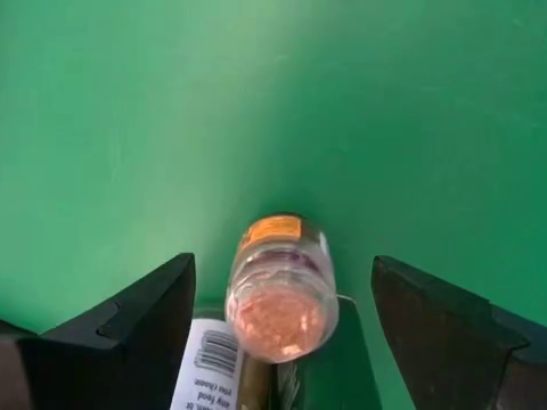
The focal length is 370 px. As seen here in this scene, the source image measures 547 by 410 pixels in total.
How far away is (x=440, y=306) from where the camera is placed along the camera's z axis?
3.01 inches

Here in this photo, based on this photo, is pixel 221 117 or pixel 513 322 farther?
pixel 221 117

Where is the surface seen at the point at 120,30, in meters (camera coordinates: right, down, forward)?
(-0.064, -0.073, 0.148)

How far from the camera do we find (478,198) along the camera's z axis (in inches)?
6.59

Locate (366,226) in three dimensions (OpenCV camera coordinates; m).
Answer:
(0.042, 0.010, 0.173)

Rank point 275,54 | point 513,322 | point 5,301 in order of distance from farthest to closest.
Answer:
point 5,301, point 275,54, point 513,322

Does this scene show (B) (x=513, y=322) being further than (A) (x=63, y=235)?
No

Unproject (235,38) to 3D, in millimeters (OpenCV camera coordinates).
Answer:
(-16, -67, 147)

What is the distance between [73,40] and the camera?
150 mm

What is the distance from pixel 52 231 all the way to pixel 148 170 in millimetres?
67

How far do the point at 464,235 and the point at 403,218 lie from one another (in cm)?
3.0

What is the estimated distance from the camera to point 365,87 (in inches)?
5.98

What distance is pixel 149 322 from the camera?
6.8 centimetres

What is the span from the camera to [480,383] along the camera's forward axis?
2.61 inches

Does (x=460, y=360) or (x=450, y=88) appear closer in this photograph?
(x=460, y=360)

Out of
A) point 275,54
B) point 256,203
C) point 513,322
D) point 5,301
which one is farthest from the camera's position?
point 5,301

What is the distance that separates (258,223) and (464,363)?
107 mm

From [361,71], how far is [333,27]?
0.066 ft

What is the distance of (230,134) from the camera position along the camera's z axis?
0.161m

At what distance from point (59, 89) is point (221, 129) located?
0.247ft

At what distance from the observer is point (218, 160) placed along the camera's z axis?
0.542ft

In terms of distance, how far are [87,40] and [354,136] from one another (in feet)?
0.395

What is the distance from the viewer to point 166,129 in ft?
0.530
